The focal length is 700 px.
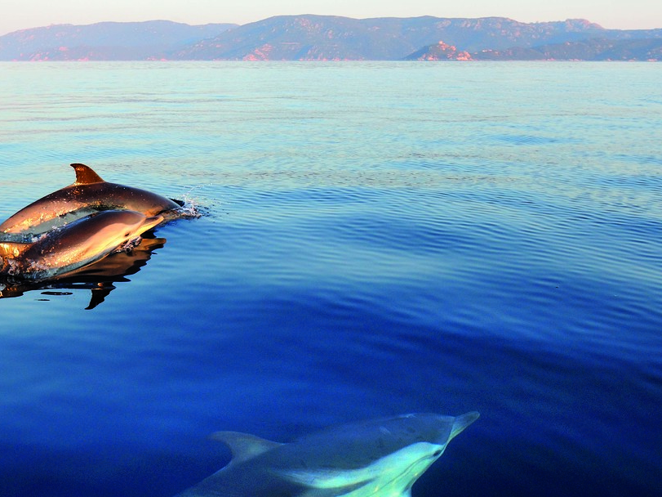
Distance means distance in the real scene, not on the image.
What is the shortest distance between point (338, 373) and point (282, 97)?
6411 centimetres

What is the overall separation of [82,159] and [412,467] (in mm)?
27544

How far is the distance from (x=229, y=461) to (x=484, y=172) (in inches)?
853

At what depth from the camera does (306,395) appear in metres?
8.73

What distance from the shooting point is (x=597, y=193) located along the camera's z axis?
2305 cm

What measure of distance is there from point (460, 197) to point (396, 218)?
3778 millimetres

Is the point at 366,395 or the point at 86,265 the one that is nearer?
the point at 366,395

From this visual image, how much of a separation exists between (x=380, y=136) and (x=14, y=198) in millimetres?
22504

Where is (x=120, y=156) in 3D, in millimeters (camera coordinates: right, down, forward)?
(-9839, -4273, 31899)

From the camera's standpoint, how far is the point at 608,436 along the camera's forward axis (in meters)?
7.88

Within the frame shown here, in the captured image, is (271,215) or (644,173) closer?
(271,215)

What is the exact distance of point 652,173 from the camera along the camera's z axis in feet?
87.8

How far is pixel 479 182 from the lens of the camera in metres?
25.0

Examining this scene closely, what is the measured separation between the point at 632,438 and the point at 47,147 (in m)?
32.6

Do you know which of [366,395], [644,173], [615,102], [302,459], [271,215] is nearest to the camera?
[302,459]

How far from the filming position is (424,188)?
24.1m

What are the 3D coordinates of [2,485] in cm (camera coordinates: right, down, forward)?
(-321, 230, 660)

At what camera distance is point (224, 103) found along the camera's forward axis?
213 ft

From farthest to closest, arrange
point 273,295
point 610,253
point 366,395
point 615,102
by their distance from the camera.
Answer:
point 615,102 > point 610,253 > point 273,295 > point 366,395

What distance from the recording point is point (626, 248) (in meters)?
16.3

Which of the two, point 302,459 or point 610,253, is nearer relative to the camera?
point 302,459

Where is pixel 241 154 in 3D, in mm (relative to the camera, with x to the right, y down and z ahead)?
(-4264, -4397, 32474)

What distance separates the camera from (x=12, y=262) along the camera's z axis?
45.9 ft
